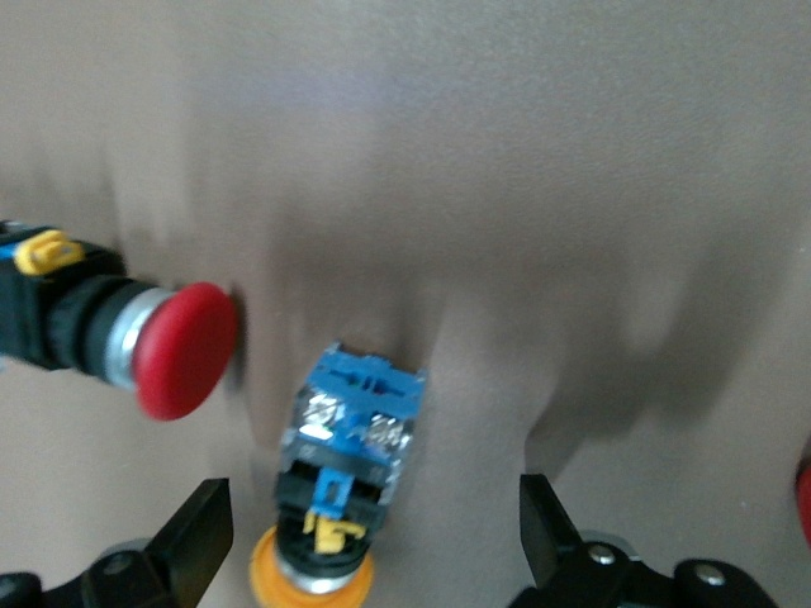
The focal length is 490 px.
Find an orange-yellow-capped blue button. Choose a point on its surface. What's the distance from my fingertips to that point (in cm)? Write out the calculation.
Where the fingertips would meet: at (376, 484), depth ≈ 16.4 cm
Orange-yellow-capped blue button: at (344, 469), depth ≈ 12.0 cm
Ahead = object depth - fingertip depth = 12.0 - 16.4 = -4.4 cm
Right of the fingertips ≈ -0.5 cm
Down from the fingertips ≈ -2.0 cm
Distance = sqrt(ahead^2 + right^2 + down^2) = sqrt((-4.4)^2 + (-0.5)^2 + (-2.0)^2) = 4.9 cm
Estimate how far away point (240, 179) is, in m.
0.13
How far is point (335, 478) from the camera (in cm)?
12.3
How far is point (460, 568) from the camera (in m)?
0.17
